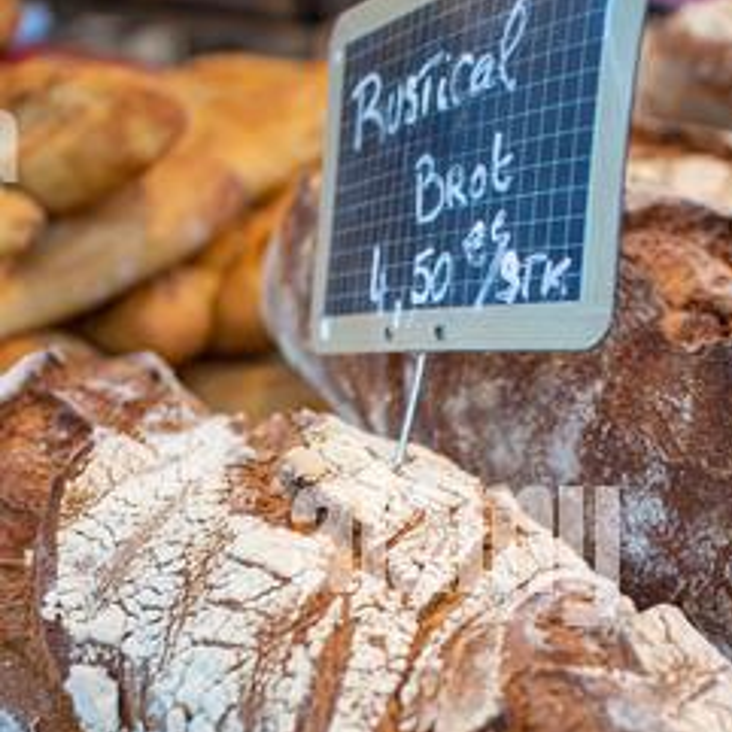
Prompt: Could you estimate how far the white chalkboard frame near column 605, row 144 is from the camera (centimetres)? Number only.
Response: 66.6

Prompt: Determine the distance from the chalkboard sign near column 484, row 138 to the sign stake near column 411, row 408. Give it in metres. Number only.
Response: 0.097

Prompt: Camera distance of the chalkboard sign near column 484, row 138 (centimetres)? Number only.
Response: 70.2

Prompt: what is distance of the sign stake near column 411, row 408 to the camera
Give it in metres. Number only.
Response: 0.734

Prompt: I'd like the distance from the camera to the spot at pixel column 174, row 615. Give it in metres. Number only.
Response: 0.662

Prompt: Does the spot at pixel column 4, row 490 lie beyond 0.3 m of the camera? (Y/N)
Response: Y

